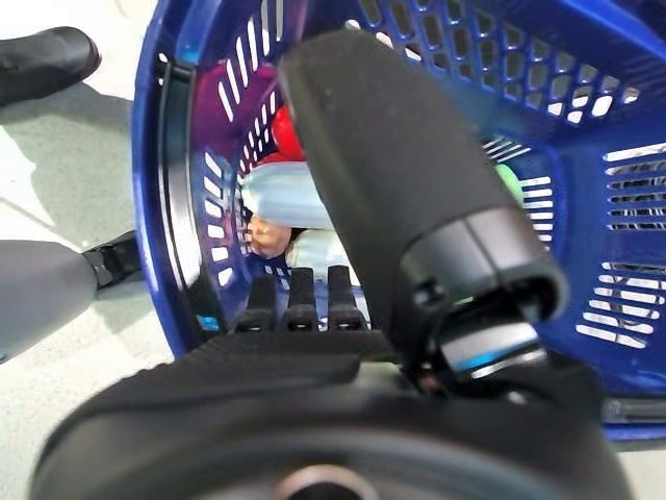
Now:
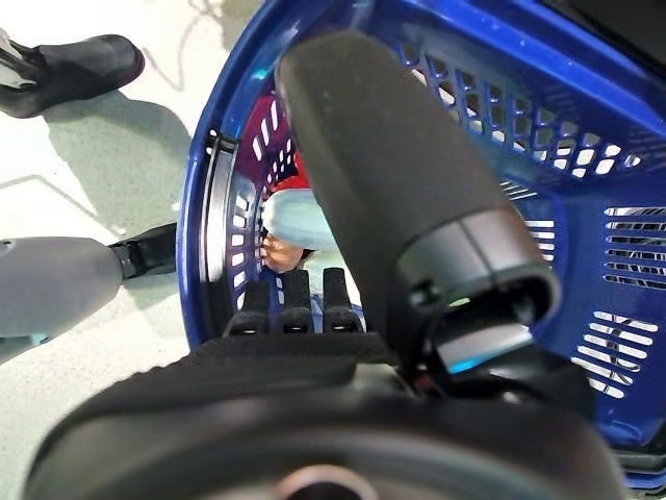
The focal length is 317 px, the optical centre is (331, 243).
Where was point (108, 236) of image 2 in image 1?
[77, 244]
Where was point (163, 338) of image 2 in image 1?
[152, 348]
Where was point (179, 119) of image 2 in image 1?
hidden
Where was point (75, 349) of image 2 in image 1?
[56, 371]
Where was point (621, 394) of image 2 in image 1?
[643, 343]
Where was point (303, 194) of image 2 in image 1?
[285, 166]
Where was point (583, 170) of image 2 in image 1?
[579, 113]
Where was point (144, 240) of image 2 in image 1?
[119, 243]
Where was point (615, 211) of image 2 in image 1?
[615, 156]
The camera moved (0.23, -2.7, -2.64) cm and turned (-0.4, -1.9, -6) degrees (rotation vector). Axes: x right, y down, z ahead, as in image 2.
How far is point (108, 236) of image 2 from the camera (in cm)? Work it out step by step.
Same point in image 1: (77, 244)
Lens distortion: small
With the camera's turn undone = (77, 244) rotated by (0.4, 1.9, 6) degrees = (95, 216)
Shift in y = 216 - 236 = -20 px
Pixels from centre = 216 - 243 = -27 px
Depth = (focal length * move down - pixels from centre * move ahead) / shift = (317 * (-2.7) - (-27) * (-2.64)) / (-20) = (-855.9 - 71.28) / (-20) = -927.18 / (-20) = 46.4 cm
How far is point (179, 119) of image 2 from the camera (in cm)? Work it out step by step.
Same point in image 1: hidden, so can't triangulate
Depth ≈ 47.0 cm
